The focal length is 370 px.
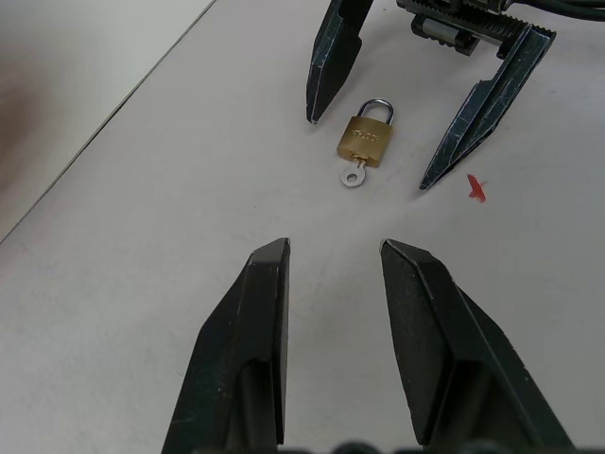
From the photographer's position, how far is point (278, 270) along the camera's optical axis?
0.079 m

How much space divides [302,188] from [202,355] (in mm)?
134

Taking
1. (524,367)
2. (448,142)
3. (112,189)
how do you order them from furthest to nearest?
(112,189) → (448,142) → (524,367)

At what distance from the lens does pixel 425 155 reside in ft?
0.617

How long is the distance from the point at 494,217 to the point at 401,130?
6.5 centimetres

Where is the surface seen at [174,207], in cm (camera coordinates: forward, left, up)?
(19.6, 6.8, 1.0)

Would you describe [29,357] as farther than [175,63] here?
No

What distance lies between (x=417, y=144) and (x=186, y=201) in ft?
0.407

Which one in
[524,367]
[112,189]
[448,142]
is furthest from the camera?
[112,189]

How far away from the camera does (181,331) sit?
6.58 inches

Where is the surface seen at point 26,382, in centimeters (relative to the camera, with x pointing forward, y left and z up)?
(16.7, 12.6, -7.1)

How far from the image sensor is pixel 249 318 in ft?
0.221

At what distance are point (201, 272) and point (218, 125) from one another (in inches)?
3.50

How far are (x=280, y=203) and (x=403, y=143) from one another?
0.234 ft

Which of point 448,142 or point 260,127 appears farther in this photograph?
point 260,127

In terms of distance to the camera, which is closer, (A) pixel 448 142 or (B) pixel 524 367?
(B) pixel 524 367

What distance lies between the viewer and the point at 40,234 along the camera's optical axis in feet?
0.654

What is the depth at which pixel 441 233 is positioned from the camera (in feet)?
0.558

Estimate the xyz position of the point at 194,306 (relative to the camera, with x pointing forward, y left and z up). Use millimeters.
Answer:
(171, 50, -37)

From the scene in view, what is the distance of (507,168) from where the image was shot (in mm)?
179

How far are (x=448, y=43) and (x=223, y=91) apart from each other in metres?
0.128

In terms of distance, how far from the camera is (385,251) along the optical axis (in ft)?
0.347

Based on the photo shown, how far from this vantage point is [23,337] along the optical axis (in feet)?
0.577
